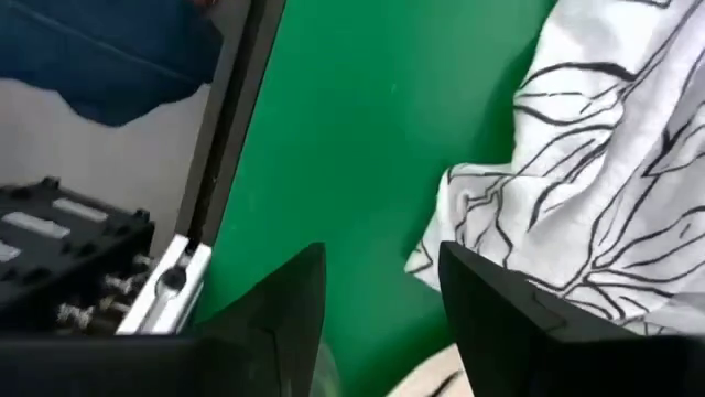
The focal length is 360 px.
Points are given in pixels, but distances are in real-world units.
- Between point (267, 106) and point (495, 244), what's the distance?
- 10.9 centimetres
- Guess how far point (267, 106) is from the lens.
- 15.0 centimetres
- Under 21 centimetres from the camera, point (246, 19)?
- yes
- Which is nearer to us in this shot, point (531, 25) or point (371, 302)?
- point (531, 25)
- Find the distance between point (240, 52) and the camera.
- 14.5 centimetres
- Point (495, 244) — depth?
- 14.2 centimetres
